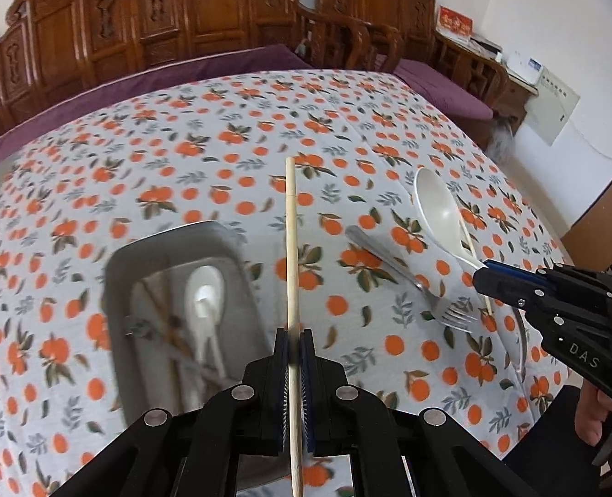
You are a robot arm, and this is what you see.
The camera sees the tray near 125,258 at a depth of 21.7 centimeters.
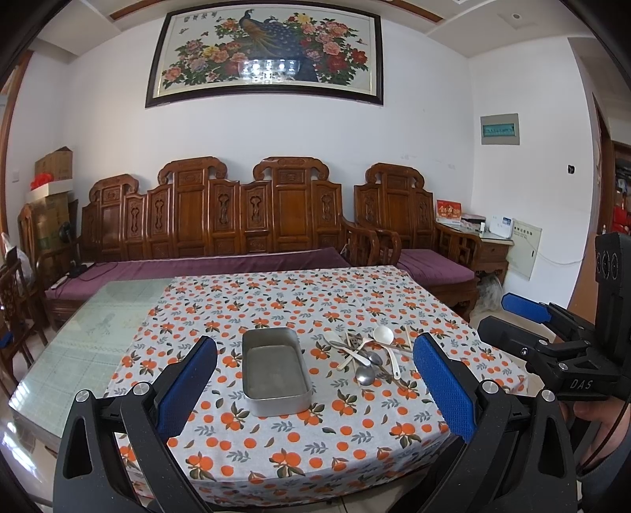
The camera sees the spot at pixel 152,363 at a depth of 45.2 centimeters.
